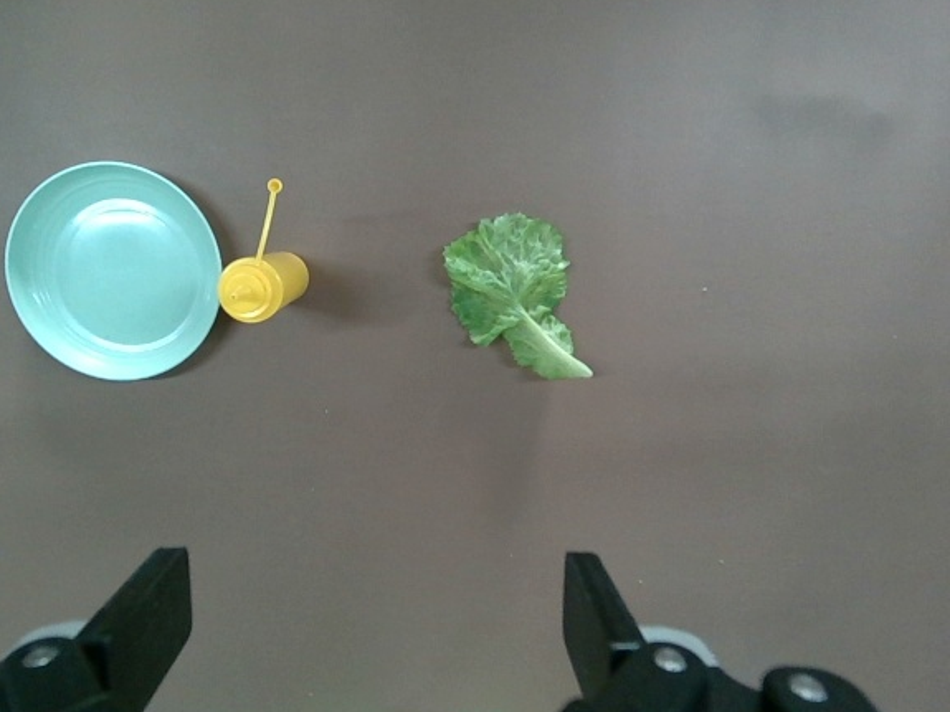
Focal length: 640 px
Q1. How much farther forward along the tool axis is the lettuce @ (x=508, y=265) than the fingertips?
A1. 434mm.

